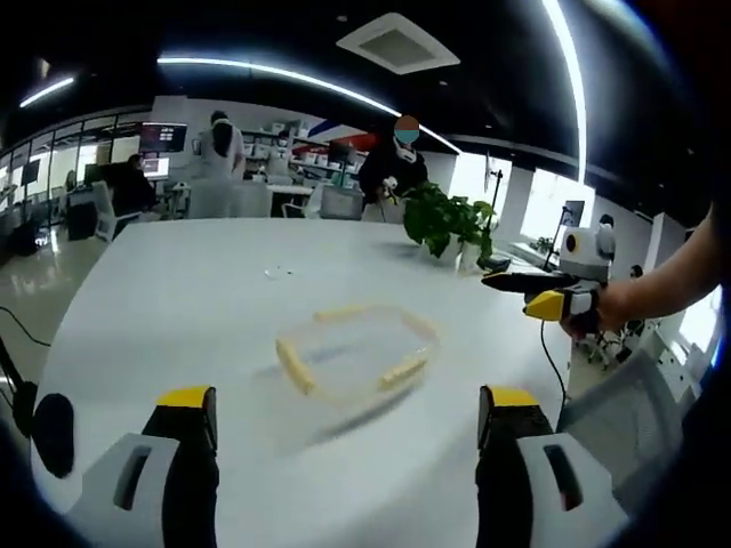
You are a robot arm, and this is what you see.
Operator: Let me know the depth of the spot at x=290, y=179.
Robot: 4142 mm
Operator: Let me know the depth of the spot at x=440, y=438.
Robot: 214 mm
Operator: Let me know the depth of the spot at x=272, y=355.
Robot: 293 mm
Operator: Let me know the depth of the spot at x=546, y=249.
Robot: 3236 mm
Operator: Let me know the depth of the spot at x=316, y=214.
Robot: 2801 mm
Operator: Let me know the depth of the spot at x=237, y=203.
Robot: 1267 mm
